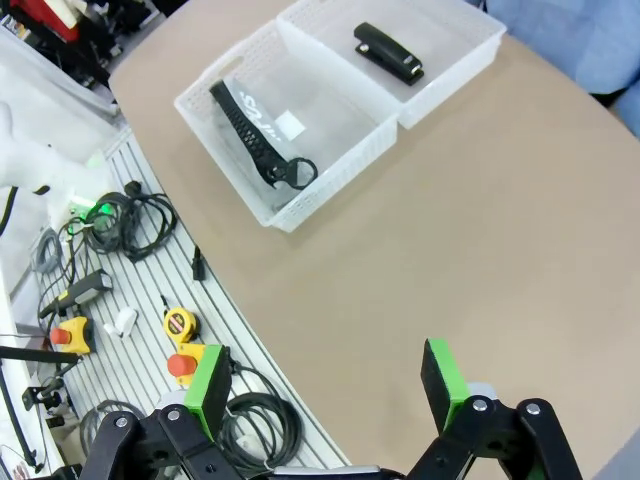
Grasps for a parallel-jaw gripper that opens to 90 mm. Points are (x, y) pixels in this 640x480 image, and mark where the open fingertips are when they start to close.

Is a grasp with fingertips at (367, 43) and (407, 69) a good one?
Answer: No

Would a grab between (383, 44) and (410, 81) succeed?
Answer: No

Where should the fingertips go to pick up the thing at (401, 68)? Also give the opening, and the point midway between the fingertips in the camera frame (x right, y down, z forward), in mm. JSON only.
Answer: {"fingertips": [[358, 59], [414, 51]], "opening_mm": 86, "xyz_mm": [100, -288, 487]}

